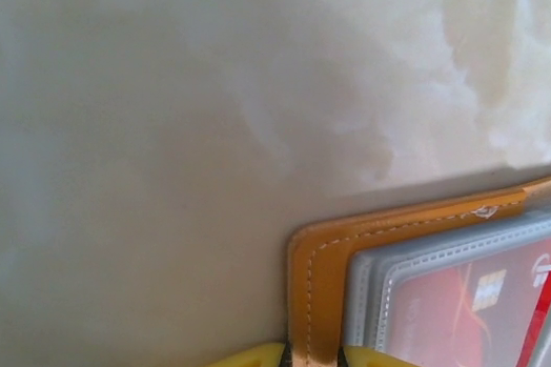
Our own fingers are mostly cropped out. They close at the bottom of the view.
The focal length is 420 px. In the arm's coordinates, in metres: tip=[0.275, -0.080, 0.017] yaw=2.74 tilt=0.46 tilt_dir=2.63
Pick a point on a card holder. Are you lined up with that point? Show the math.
Card holder: pixel (317, 273)
Where the gripper would land: (315, 364)
Offset right in the picture ~ 0.001 m
Offset up in the picture ~ 0.025 m
Picture right, in the arm's axes = (cos(yaw), sin(yaw)) = (cos(2.74), sin(2.74)) = (-0.920, 0.391)
Picture up, in the arm's axes = (-sin(yaw), cos(yaw)) = (-0.391, -0.920)
Move = offset right * picture right + offset up * picture up = 0.001 * (-0.920, 0.391) + 0.025 * (-0.391, -0.920) = (-0.011, -0.023) m
New position = tip + move = (0.275, -0.080) + (-0.011, -0.023) = (0.264, -0.103) m
Distance to move = sqrt((-0.011)**2 + (-0.023)**2) = 0.025 m
Lined up (within 0.02 m)? 0.025 >= 0.02, so no
